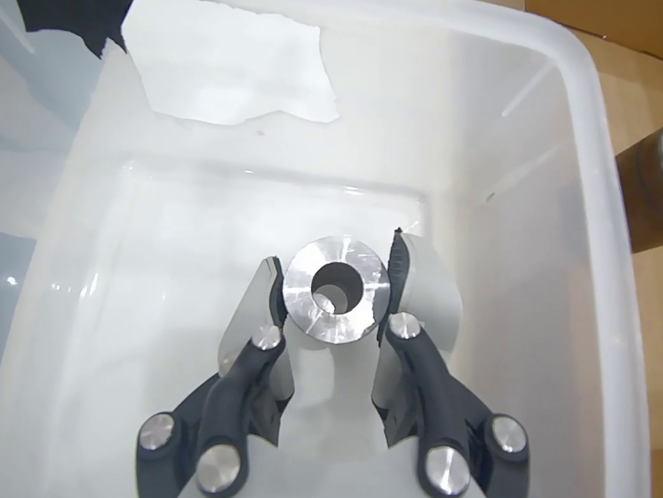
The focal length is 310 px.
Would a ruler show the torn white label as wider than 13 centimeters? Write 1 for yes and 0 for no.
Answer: 0
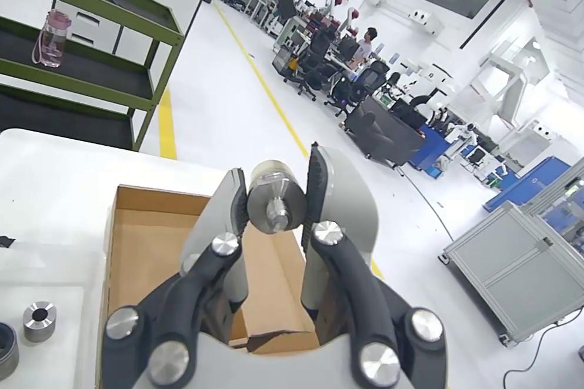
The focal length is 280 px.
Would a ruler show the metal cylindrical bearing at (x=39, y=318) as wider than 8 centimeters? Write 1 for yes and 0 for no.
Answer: 0
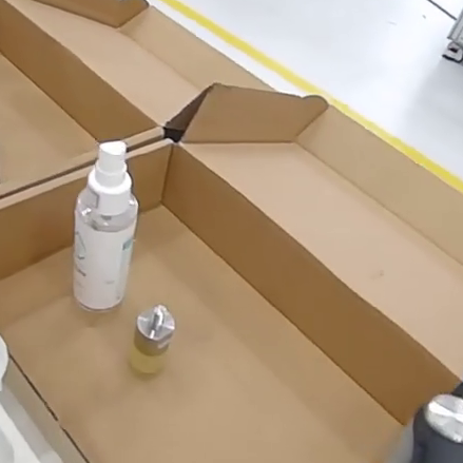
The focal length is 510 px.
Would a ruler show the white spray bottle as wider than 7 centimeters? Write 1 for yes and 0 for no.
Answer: 0
